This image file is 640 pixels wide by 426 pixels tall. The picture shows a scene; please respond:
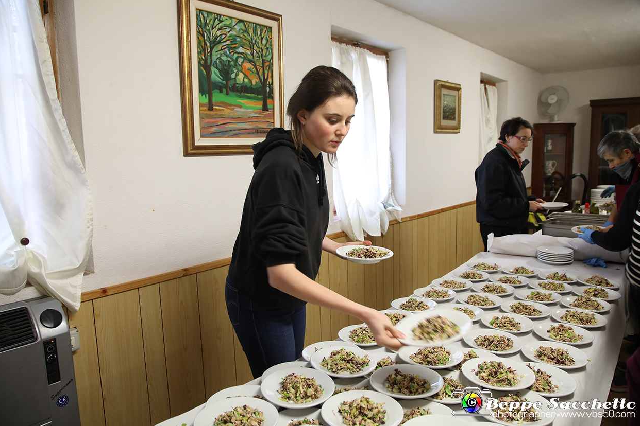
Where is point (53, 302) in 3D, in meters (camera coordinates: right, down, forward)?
(-0.94, 0.32, 1.52)

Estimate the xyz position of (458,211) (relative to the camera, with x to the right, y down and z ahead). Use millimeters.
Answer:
(1478, -19, 4566)

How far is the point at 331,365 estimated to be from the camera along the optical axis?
4.09ft

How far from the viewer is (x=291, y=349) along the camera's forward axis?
143 centimetres

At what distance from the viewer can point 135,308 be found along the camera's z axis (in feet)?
6.04

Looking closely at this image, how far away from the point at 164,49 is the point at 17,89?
60 centimetres

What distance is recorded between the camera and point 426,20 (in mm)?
3716

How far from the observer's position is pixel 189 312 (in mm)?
2045

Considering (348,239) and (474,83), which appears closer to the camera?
(348,239)

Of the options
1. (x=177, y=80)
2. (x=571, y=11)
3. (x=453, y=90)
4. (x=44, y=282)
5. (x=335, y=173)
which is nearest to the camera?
(x=44, y=282)

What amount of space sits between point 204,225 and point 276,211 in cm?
106

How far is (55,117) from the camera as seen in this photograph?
5.15 ft

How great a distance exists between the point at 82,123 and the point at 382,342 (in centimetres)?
138

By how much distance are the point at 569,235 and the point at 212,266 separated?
2.25 m

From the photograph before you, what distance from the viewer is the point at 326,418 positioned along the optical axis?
1012 mm

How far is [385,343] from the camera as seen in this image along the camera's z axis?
3.50ft

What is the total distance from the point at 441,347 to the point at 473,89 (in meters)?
3.97

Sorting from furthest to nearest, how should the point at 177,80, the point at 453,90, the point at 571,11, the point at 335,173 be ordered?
1. the point at 453,90
2. the point at 571,11
3. the point at 335,173
4. the point at 177,80

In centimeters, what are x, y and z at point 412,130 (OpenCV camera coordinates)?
(81, -72, 372)

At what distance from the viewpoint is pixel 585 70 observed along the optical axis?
6.51m

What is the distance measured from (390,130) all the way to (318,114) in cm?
252

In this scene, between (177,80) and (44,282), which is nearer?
(44,282)

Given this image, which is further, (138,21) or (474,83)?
(474,83)
